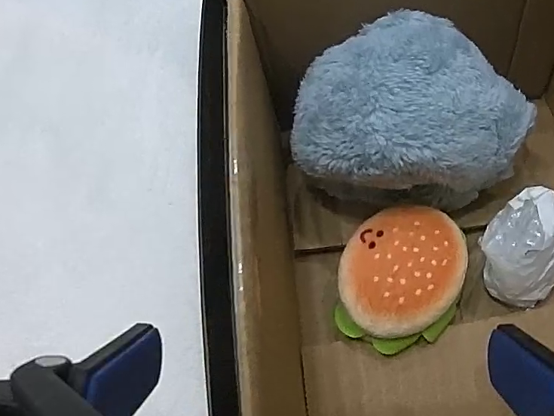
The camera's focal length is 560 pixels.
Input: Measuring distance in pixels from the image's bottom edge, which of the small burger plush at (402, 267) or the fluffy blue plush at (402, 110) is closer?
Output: The small burger plush
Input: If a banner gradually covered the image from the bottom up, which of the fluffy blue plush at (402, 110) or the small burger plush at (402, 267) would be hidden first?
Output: The small burger plush
